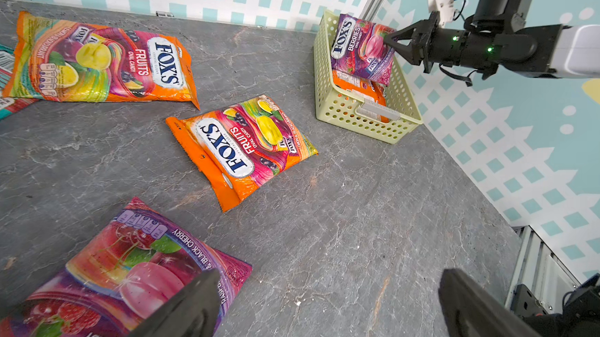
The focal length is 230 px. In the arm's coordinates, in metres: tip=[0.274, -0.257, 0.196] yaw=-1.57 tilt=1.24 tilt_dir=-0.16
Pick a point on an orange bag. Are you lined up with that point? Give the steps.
Orange bag: pixel (242, 142)
Where the gripper would land if it went straight down: (244, 336)
Gap right in the picture ≈ -0.055 m
Gap up in the picture ≈ 0.198 m
Picture right, in the arm's axes = (cos(yaw), sin(yaw)) = (cos(-1.57), sin(-1.57)) = (0.001, -1.000)
Picture up, in the arm's axes = (-sin(yaw), cos(yaw)) = (1.000, 0.001)
Move = gap right · picture right + gap up · picture up = -0.055 · (0.001, -1.000) + 0.198 · (1.000, 0.001) = (0.198, 0.055) m
Target = tip + move = (0.274, -0.257) + (0.198, 0.055) = (0.472, -0.202) m
Distance to move = √(0.198² + 0.055²) = 0.205 m
Lined up (within 0.02 m)? 0.205 ≥ 0.02, so no
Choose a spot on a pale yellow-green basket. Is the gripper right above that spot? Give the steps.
Pale yellow-green basket: pixel (338, 102)
Where the gripper would land if it went straight down: (244, 336)
Gap right in the picture ≈ 0.076 m
Gap up in the picture ≈ 0.306 m
Picture right, in the arm's axes = (cos(yaw), sin(yaw)) = (cos(-1.57), sin(-1.57)) = (0.001, -1.000)
Picture up, in the arm's axes = (-sin(yaw), cos(yaw)) = (1.000, 0.001)
Move = gap right · picture right + gap up · picture up = 0.076 · (0.001, -1.000) + 0.306 · (1.000, 0.001) = (0.306, -0.076) m
Target = tip + move = (0.274, -0.257) + (0.306, -0.076) = (0.580, -0.333) m
Distance to move = √(0.306² + (-0.076)²) = 0.315 m
Lined up (within 0.02 m)? 0.315 ≥ 0.02, so no
